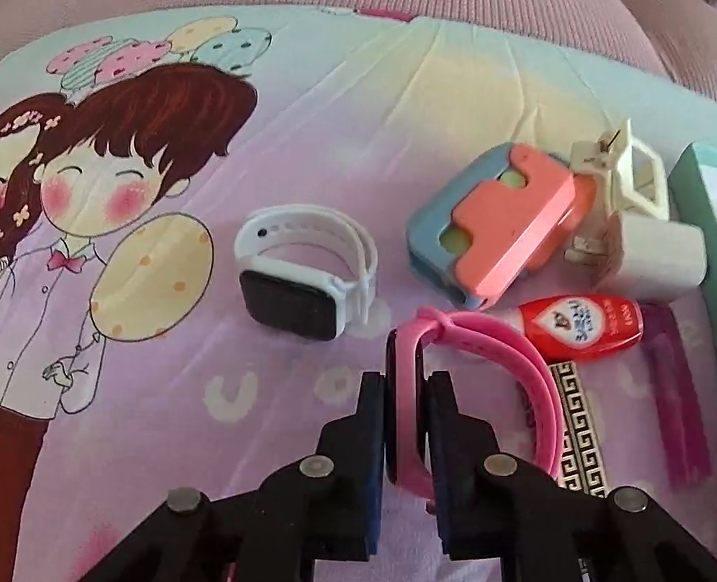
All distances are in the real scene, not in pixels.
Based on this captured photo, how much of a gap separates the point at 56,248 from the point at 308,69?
18.4cm

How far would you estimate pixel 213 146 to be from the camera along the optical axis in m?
0.209

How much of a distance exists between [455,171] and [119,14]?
1.421 feet

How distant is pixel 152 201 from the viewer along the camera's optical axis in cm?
19.6

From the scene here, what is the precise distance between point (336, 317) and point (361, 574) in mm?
90

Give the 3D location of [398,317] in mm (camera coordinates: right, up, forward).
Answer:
(16, -11, 168)

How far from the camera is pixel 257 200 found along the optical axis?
193 millimetres

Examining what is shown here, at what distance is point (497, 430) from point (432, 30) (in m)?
0.275

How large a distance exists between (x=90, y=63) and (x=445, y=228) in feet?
1.066

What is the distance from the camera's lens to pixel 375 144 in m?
0.209

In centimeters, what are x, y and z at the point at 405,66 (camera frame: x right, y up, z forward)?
(2.7, 14.3, 24.4)

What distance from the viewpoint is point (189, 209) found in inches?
7.58

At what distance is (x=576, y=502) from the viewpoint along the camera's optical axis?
66 mm

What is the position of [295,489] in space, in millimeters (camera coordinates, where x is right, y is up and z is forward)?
(-13, -38, 75)

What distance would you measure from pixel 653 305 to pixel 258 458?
0.175 m

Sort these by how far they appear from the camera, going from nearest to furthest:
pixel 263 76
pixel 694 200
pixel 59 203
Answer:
pixel 694 200, pixel 59 203, pixel 263 76

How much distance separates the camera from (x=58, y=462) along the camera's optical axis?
0.136 meters

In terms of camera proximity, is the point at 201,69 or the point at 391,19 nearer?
the point at 201,69

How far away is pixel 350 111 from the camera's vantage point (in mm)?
222

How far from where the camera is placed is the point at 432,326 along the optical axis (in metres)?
0.123

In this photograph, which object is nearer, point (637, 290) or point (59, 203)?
point (637, 290)

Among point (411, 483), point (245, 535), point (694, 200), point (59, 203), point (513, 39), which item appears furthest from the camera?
point (513, 39)
